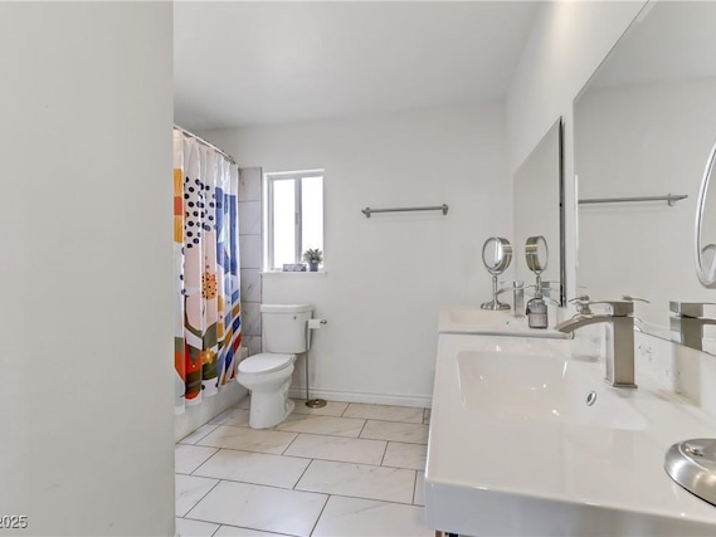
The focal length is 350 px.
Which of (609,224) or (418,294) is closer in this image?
(609,224)

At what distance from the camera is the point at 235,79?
7.62 feet

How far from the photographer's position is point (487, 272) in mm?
2638

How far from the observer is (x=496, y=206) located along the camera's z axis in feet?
8.58

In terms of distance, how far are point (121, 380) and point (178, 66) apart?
2.10 metres

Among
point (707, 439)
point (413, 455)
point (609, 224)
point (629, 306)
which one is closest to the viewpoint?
point (707, 439)

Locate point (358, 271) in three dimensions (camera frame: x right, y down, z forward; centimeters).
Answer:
(0, 2, 287)

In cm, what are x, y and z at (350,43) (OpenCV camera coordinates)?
(-4, -127, 195)

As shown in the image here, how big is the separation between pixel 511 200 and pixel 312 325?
1812mm

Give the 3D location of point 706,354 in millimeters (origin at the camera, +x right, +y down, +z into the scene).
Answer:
(679, 167, 671)

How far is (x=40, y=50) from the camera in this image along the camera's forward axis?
26.1 inches

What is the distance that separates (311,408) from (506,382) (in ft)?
6.66

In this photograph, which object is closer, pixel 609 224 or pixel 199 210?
pixel 609 224

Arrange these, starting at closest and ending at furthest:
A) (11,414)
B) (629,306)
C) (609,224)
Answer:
1. (11,414)
2. (629,306)
3. (609,224)

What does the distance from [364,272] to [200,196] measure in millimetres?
1358

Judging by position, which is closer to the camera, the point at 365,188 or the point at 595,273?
the point at 595,273

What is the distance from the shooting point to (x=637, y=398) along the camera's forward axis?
0.74 m

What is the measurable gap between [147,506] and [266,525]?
2.62ft

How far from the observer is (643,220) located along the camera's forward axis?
89cm

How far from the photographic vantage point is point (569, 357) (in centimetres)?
107

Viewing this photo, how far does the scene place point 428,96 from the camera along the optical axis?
2534 millimetres

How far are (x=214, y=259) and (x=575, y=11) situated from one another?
2.49m

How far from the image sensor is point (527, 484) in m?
0.42
